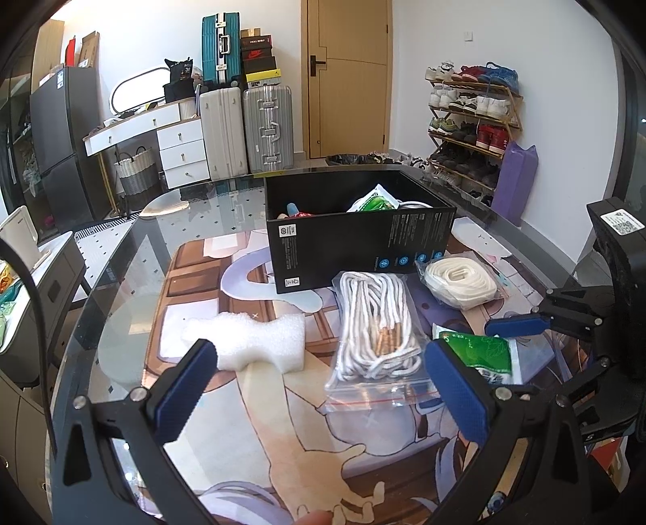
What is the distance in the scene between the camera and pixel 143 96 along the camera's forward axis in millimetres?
1258

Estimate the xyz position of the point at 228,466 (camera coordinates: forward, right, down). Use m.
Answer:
(0.105, -0.055, 0.118)

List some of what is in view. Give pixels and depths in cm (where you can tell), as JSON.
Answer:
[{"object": "open black cardboard box", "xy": [355, 238], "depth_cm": 20.3}, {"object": "white foam block", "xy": [259, 339], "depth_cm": 15.8}, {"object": "glass-topped table", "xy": [121, 283]}]

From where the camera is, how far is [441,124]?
1365 mm

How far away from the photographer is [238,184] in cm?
49.0

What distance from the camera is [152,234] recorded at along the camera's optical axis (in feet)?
1.088

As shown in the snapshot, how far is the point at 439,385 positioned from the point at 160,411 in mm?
108

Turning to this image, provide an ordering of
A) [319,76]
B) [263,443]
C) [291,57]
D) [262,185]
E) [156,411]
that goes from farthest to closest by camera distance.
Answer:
[319,76]
[291,57]
[262,185]
[263,443]
[156,411]

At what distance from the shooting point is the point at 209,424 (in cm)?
12.6

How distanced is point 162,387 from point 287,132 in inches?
72.65

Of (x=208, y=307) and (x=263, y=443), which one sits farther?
(x=208, y=307)

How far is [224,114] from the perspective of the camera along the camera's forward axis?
1371 mm

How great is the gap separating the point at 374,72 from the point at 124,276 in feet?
8.514

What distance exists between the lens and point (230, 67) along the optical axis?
1203 mm

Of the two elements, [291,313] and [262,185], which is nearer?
[291,313]

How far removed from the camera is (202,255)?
272 millimetres

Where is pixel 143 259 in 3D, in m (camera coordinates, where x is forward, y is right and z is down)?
(0.276, -0.243, -0.012)

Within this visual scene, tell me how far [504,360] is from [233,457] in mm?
200
